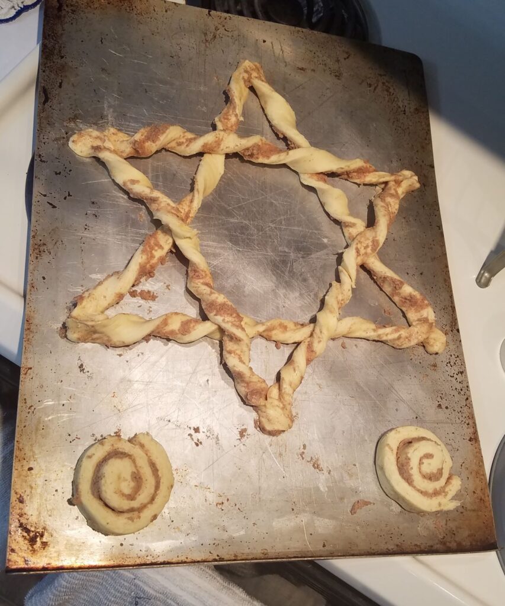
Hey, how wide's the spiral cinnamon roll at [122, 483] (inches)? Just the number. -> 3.1
What is the true length of the star-shaped twisted pastry at [199, 270], not its size in pixels (inches)? Just the number. -> 13.8
